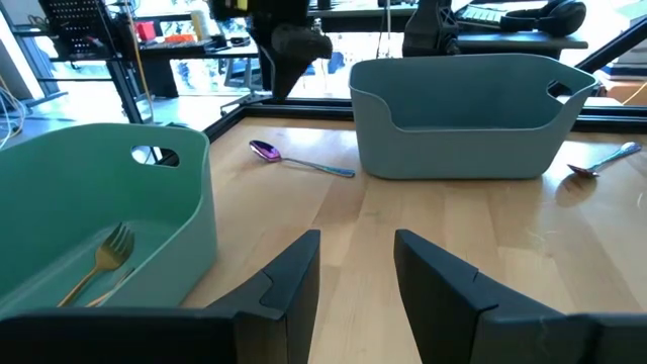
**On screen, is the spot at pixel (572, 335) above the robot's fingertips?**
no

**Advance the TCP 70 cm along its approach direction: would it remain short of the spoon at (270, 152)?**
no

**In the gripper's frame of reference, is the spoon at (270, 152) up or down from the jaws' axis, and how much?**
down: 6.8 cm

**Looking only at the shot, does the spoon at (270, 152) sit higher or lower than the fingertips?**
higher

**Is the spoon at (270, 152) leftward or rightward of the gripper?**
left

